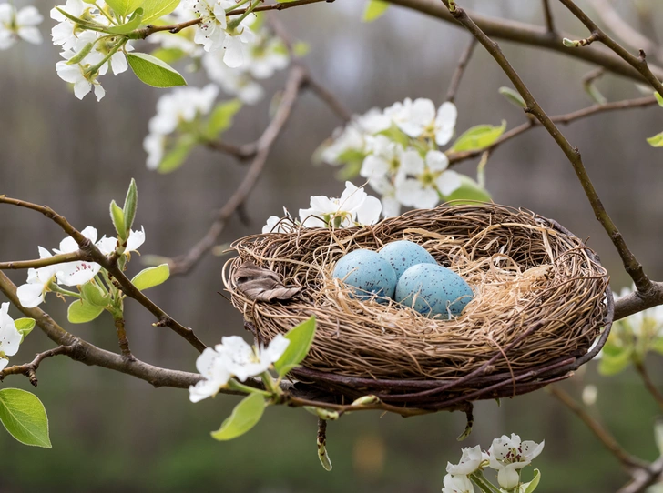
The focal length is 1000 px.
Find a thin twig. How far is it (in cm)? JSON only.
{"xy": [249, 176], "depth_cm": 54.9}
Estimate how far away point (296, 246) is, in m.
0.39
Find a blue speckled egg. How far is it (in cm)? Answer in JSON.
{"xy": [433, 290], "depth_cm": 37.8}
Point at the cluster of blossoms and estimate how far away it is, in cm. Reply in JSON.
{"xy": [400, 153], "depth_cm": 41.9}
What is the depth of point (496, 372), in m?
0.30
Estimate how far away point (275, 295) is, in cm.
33.6
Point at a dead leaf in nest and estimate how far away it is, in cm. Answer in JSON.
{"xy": [262, 284], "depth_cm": 34.6}
